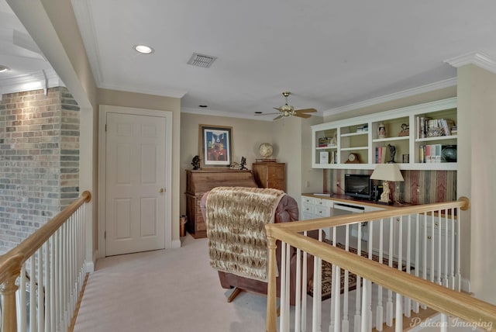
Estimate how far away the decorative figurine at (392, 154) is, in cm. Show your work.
Edges: (391, 144), (391, 163)
Real size ≈ 27.6 cm
Apparent size = 163 − 144 = 19 px
Focal length ≈ 260 px
Distance = focal length × real size ÷ apparent size = 260 × 27.6 ÷ 19 = 377.7 cm
